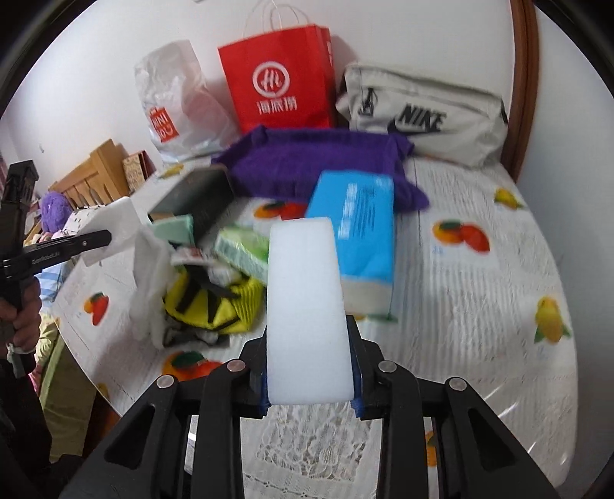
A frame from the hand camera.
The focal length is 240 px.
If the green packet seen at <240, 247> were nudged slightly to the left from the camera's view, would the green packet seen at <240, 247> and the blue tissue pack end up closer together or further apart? further apart
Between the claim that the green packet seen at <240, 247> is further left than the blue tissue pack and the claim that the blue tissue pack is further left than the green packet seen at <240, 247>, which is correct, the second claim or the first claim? the first claim
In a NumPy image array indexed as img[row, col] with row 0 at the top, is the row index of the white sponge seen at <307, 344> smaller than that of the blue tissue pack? no
